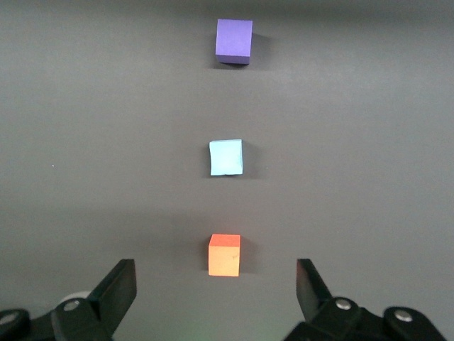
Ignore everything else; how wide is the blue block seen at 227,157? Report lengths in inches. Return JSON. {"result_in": 2.5}
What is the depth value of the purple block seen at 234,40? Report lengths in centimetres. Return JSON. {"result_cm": 47.8}
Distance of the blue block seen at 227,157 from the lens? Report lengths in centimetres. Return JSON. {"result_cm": 54.4}
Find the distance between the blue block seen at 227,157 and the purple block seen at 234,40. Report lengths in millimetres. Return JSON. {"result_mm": 211}
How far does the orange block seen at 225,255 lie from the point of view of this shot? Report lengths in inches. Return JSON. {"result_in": 21.4}
